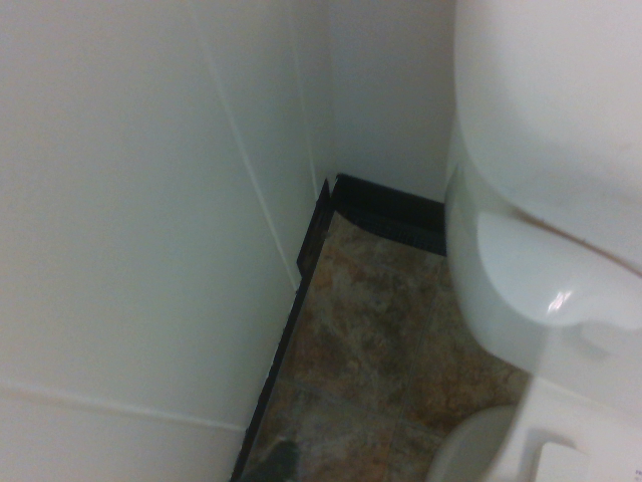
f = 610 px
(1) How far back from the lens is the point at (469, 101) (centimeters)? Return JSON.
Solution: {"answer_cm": 22.6}
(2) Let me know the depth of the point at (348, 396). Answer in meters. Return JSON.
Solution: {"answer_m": 1.050}
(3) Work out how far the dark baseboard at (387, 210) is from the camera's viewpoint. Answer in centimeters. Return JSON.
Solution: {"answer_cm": 112.9}
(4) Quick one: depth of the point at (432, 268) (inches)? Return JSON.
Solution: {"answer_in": 44.8}
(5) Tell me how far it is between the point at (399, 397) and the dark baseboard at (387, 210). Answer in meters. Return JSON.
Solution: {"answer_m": 0.335}
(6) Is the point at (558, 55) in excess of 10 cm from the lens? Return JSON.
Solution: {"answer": true}
